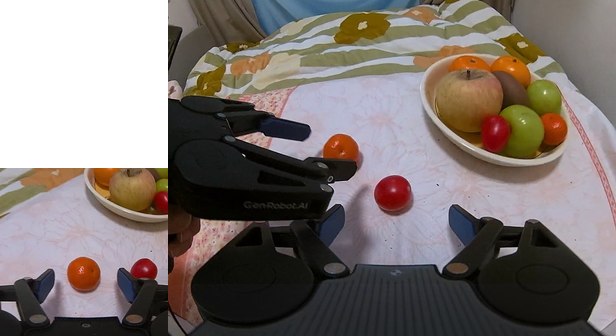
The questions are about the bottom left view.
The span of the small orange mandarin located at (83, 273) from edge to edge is 37 mm.
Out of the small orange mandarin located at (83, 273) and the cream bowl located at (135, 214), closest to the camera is the small orange mandarin.
